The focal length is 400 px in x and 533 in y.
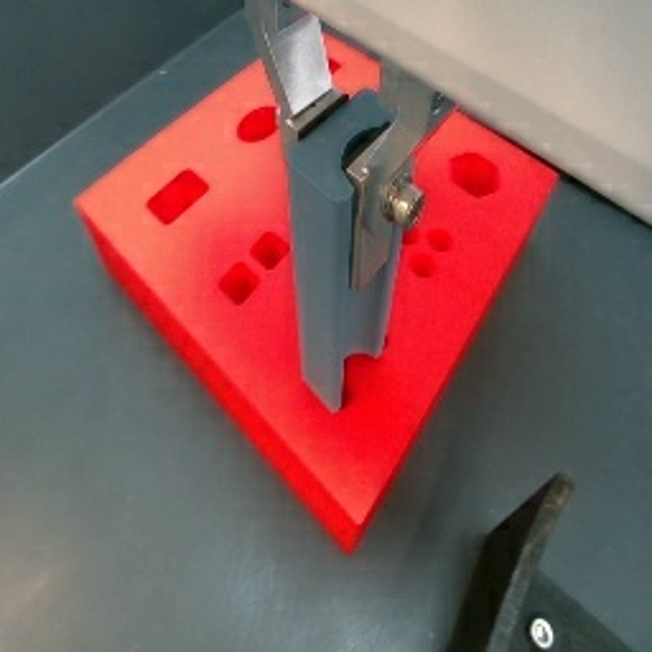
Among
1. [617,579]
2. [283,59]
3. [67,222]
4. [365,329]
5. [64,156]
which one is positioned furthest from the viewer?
[64,156]

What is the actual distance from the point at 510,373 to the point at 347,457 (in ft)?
0.45

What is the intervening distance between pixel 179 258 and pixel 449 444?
0.587ft

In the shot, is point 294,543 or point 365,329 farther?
point 294,543

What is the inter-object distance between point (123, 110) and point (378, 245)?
33.9cm

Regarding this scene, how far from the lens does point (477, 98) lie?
7.0cm

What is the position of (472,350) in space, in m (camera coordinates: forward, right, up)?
(0.265, 0.103, -0.012)

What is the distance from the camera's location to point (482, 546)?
0.21 metres

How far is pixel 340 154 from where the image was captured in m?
0.12

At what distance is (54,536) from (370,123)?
0.22 metres

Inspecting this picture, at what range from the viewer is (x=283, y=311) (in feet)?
0.70

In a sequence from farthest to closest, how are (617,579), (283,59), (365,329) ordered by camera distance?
(617,579) → (365,329) → (283,59)

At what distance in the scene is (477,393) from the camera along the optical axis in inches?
9.91

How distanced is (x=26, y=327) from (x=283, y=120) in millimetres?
238

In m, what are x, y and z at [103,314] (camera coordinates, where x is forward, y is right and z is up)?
(0.272, -0.148, 0.006)

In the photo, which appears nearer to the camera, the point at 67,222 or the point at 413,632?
the point at 413,632

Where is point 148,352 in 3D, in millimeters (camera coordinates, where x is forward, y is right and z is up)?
(260, -111, -13)

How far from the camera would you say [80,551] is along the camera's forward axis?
0.21 m

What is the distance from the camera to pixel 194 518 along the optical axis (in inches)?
8.47

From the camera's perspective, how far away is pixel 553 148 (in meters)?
0.07

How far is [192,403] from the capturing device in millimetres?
245

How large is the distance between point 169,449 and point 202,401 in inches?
1.12

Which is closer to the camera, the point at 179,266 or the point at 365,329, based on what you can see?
the point at 365,329
